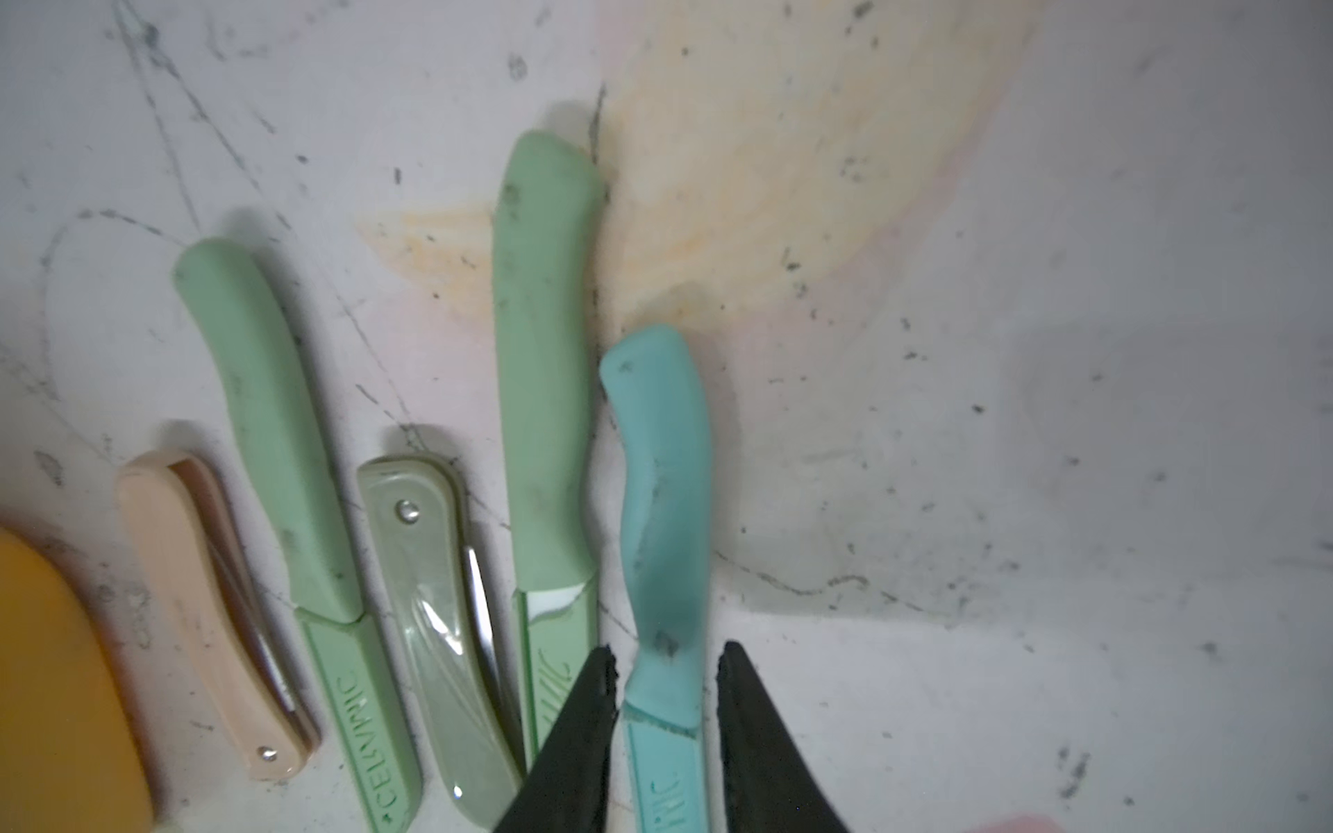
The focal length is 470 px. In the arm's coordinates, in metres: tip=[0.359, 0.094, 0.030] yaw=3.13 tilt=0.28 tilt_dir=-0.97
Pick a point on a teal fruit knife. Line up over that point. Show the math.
Teal fruit knife: at (664, 469)
Spot straight below the gripper: (667, 654)
Error right in the image ≈ 0.000 m
Error up in the image ≈ 0.040 m
Image right, in the arm's axes = (cos(yaw), sin(yaw)) = (cos(3.13), sin(3.13)) = (-1.000, 0.012)
Image up, in the arm's axes = (-sin(yaw), cos(yaw)) = (-0.012, -1.000)
Move = error right × image right + error up × image up = 0.000 × (-1.000, 0.012) + 0.040 × (-0.012, -1.000) = (0.000, -0.040) m
Target = tip + move = (0.359, 0.094) + (0.000, -0.040) = (0.359, 0.054) m
Length of the move = √(0.000² + (-0.040)²) = 0.040 m
Lined up already (within 0.02 m)? 0.040 ≥ 0.02, so no
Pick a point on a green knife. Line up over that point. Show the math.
Green knife: at (549, 375)
Spot straight below the gripper: (667, 654)
Error right in the image ≈ -0.023 m
Error up in the image ≈ 0.056 m
Image right, in the arm's axes = (cos(yaw), sin(yaw)) = (cos(3.13), sin(3.13)) = (-1.000, 0.012)
Image up, in the arm's axes = (-sin(yaw), cos(yaw)) = (-0.012, -1.000)
Move = error right × image right + error up × image up = -0.023 × (-1.000, 0.012) + 0.056 × (-0.012, -1.000) = (0.022, -0.056) m
Target = tip + move = (0.359, 0.094) + (0.022, -0.056) = (0.381, 0.038) m
Length of the move = √(0.022² + (-0.056)²) = 0.060 m
Lined up already (within 0.02 m)? 0.060 ≥ 0.02, so no
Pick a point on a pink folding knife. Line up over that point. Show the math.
Pink folding knife: at (202, 606)
Spot straight below the gripper: (667, 654)
Error right in the image ≈ -0.124 m
Error up in the image ≈ -0.006 m (measured parallel to the ground, though from here the point appears above the landing spot)
Image right, in the arm's axes = (cos(yaw), sin(yaw)) = (cos(3.13), sin(3.13)) = (-1.000, 0.012)
Image up, in the arm's axes = (-sin(yaw), cos(yaw)) = (-0.012, -1.000)
Move = error right × image right + error up × image up = -0.124 × (-1.000, 0.012) + (-0.006) × (-0.012, -1.000) = (0.124, 0.005) m
Target = tip + move = (0.359, 0.094) + (0.124, 0.005) = (0.483, 0.099) m
Length of the move = √(0.124² + 0.005²) = 0.124 m
Lined up already (within 0.02 m)? 0.124 ≥ 0.02, so no
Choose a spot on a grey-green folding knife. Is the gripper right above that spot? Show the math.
Grey-green folding knife: at (432, 613)
Spot straight below the gripper: (667, 654)
Error right in the image ≈ -0.056 m
Error up in the image ≈ 0.001 m
Image right, in the arm's axes = (cos(yaw), sin(yaw)) = (cos(3.13), sin(3.13)) = (-1.000, 0.012)
Image up, in the arm's axes = (-sin(yaw), cos(yaw)) = (-0.012, -1.000)
Move = error right × image right + error up × image up = -0.056 × (-1.000, 0.012) + 0.001 × (-0.012, -1.000) = (0.056, -0.002) m
Target = tip + move = (0.359, 0.094) + (0.056, -0.002) = (0.415, 0.092) m
Length of the move = √(0.056² + (-0.002)²) = 0.056 m
Lined up (within 0.02 m)? 0.056 ≥ 0.02, so no
